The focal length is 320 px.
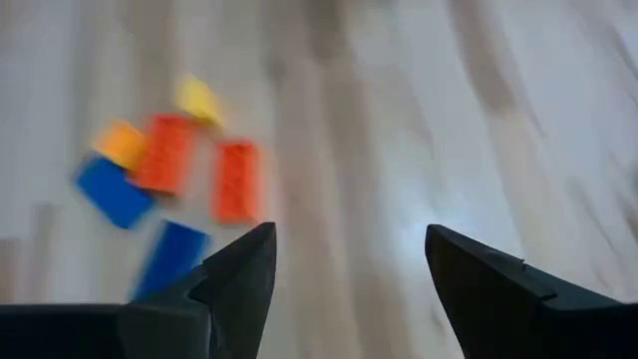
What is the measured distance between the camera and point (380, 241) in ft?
0.815

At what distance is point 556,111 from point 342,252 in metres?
0.209

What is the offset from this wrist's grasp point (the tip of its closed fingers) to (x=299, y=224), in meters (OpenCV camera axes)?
(-0.029, 0.016, 0.150)

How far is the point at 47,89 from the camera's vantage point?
12.75 inches

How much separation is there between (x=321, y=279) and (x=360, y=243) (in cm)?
4.0

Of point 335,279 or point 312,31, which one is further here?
point 312,31

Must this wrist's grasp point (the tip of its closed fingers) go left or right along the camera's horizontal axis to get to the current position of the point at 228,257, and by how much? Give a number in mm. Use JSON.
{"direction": "left", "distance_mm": 33}

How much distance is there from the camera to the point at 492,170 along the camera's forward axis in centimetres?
25.4

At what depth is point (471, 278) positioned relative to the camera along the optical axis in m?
0.079

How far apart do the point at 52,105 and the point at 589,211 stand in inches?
19.08

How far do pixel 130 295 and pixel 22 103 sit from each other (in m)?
0.235

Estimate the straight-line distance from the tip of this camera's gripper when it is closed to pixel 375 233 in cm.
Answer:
14.6

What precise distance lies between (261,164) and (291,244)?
7.4cm

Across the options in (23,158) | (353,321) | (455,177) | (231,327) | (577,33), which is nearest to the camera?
(231,327)

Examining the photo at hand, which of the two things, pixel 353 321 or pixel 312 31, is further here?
pixel 312 31

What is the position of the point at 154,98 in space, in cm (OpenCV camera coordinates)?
(-16.2, -8.0, 30.7)

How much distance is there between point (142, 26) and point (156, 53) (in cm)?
4.1

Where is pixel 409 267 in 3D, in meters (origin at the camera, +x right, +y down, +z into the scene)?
(0.064, 0.064, 0.241)

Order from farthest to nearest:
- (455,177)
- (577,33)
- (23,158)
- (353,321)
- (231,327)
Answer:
(23,158) > (577,33) > (455,177) > (353,321) > (231,327)

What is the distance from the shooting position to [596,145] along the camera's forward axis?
24.9 centimetres

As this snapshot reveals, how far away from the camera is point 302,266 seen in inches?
9.84

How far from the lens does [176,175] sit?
271 millimetres

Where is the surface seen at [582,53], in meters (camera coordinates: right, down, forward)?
(0.220, -0.109, 0.271)

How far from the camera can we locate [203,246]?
0.844 feet

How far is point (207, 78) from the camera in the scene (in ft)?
1.004

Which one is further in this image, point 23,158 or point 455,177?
point 23,158

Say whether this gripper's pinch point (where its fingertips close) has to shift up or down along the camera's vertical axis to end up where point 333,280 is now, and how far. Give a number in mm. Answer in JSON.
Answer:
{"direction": "down", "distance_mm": 56}
